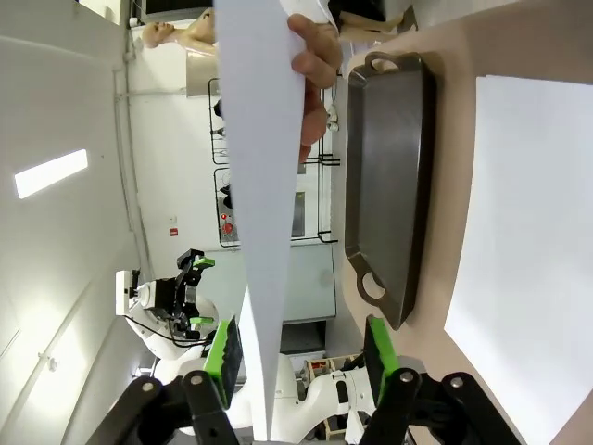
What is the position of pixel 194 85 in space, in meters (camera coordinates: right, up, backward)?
(-1.282, 1.817, -3.749)

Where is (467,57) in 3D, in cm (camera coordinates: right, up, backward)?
(17.8, 18.4, -28.5)

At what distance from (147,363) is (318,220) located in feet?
10.149

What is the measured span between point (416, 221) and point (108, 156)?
3.932m

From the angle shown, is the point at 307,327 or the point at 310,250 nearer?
the point at 310,250

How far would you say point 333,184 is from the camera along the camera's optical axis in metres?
4.347

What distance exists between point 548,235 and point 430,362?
0.276 meters

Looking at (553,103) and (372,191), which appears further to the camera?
(372,191)

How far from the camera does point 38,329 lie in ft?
6.116

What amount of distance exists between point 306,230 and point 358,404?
13.118 feet

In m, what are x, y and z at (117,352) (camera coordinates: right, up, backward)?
(-2.026, -1.355, -3.217)

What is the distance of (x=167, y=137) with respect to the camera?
156.00 inches

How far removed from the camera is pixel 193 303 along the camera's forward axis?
1.785 feet

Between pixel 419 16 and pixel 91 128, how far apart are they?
3227mm

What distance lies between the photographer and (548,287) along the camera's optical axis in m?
0.216

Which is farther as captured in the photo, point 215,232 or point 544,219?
point 215,232

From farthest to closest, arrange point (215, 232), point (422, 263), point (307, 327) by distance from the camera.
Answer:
1. point (307, 327)
2. point (215, 232)
3. point (422, 263)

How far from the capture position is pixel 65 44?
2.209 meters

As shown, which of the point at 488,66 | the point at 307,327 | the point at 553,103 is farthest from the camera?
the point at 307,327

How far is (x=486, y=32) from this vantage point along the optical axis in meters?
0.245

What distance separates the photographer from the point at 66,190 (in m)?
2.496

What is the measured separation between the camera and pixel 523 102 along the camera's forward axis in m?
0.224

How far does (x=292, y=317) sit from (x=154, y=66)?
4.144 meters
